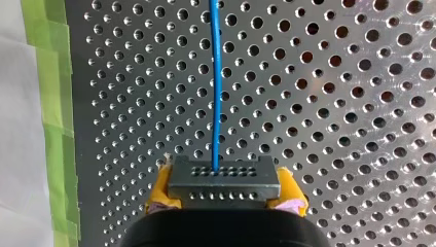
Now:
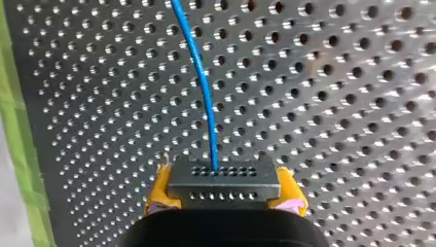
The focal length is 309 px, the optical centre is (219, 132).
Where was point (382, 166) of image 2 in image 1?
out of view
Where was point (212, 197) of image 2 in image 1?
moved
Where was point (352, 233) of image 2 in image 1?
out of view
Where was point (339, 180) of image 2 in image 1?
[407, 235]
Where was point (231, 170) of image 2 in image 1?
on the gripper
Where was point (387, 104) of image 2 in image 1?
out of view
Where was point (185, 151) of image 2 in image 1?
hidden
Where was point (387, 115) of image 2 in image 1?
out of view
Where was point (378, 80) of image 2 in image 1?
out of view
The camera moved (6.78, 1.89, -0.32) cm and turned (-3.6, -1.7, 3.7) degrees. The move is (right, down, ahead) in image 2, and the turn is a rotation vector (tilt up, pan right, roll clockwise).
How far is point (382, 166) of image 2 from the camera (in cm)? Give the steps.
In image 1: out of view, so can't triangulate
Depth by eye ≈ 24.5 cm
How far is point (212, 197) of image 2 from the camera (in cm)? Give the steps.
In image 1: it moved, so can't triangulate
Depth by eye ≈ 11.7 cm
